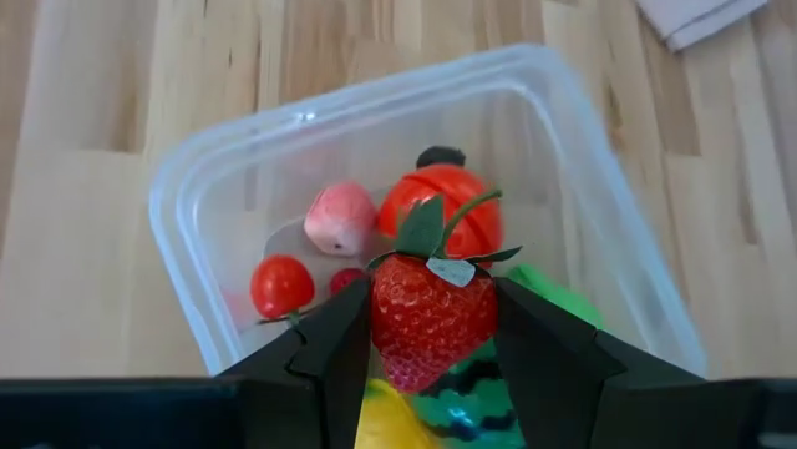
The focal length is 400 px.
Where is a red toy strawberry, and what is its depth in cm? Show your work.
Pixel: (432, 298)
Opposite edges: (373, 293), (494, 290)
Span in pixels = √((494 − 373)² + (293 − 290)²) = 121 px
Real span ≈ 2.9 cm
Depth = focal length × real span / span in pixels = 400 × 2.9 / 121 = 9.6 cm
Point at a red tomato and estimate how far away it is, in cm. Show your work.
Pixel: (283, 288)
Opposite edges: (251, 298), (307, 271)
Span in pixels = √((307 − 251)² + (298 − 271)²) = 62 px
Real span ≈ 2.4 cm
Depth = focal length × real span / span in pixels = 400 × 2.4 / 62 = 15.5 cm
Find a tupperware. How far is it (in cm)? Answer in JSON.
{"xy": [496, 104], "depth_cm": 24.2}
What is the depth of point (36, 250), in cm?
15.6
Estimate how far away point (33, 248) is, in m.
0.156
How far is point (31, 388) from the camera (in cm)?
3.4
